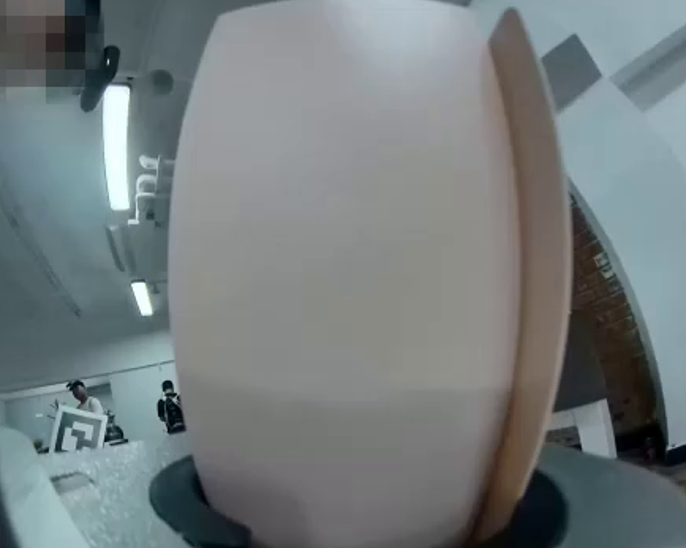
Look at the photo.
Query: Camera-to-point at (x=452, y=210) range?
Result: 59 mm
Query: Kindly provide the distance between the point at (x=373, y=487) and the point at (x=321, y=480).
Result: 17 mm
Query: What's the camera's distance to the point at (x=380, y=330)?
Result: 59 mm
Query: Range to the point at (x=421, y=439)?
Result: 58 mm
Query: Give me the range from the camera to the point at (x=373, y=487).
Result: 58 mm
